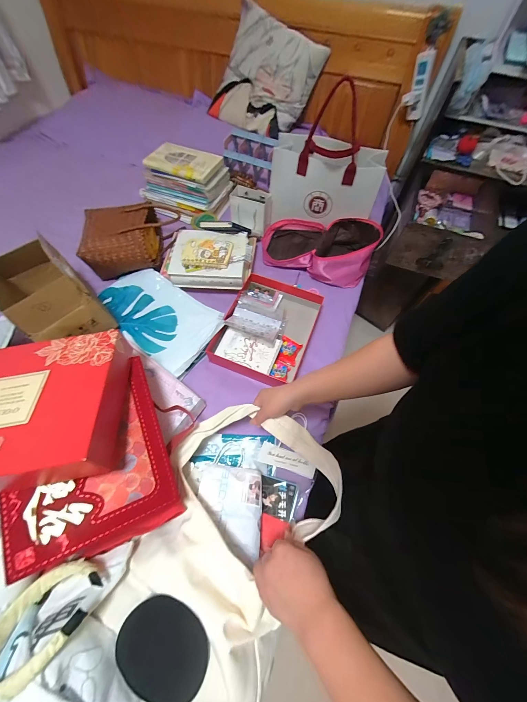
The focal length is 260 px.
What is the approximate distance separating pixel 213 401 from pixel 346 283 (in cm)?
54.9

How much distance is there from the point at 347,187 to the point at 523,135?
1.820 ft

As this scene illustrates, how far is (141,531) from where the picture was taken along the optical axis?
44.5 cm

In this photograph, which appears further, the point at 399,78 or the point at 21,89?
the point at 21,89

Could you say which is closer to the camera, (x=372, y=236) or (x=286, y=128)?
(x=372, y=236)

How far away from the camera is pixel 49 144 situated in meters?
1.229

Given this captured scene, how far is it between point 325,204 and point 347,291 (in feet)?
0.938

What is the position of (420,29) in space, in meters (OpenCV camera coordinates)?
(0.431, -0.882, 0.707)

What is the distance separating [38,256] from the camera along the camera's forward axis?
0.687 metres

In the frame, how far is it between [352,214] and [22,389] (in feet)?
3.225

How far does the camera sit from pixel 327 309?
2.598 ft

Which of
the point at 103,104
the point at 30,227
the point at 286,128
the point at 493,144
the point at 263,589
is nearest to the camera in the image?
the point at 263,589

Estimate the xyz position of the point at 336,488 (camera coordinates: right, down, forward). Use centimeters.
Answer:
(13.2, 24.9, 46.6)

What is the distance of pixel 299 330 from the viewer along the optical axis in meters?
0.766

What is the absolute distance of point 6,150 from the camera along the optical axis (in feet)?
3.883

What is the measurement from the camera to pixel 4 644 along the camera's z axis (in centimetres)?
35.8

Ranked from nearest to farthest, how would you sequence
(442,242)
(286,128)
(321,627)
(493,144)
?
(321,627) < (442,242) < (493,144) < (286,128)

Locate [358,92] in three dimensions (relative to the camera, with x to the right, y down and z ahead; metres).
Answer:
(0.333, -0.906, 0.902)

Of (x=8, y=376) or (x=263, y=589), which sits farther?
(x=8, y=376)

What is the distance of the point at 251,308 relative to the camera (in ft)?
2.483

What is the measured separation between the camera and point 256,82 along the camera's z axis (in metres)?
1.006

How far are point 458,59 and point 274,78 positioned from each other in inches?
23.31

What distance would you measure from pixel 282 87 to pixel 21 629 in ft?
5.151
